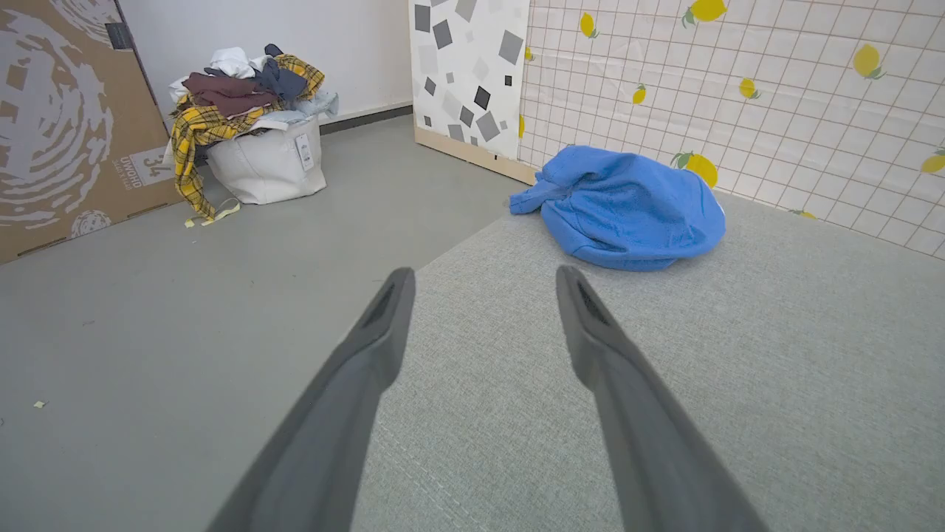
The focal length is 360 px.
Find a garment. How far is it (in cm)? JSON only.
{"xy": [627, 210], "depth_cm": 32.6}
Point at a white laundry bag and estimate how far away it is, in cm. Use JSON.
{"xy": [266, 158], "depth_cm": 112.3}
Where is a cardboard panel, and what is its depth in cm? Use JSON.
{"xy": [66, 125], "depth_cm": 91.3}
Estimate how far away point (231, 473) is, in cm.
53.8
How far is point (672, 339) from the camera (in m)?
0.265
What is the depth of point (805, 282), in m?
0.312
